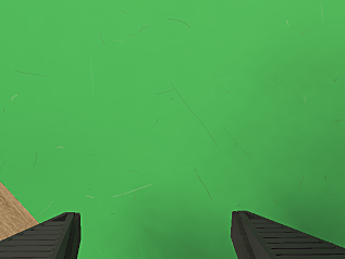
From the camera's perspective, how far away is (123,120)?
26.0 cm

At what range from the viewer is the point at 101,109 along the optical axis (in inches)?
10.28

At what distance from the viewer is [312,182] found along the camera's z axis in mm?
245

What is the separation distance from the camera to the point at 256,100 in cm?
23.8

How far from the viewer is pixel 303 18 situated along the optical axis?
0.22 metres

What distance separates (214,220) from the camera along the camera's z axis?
0.871 ft
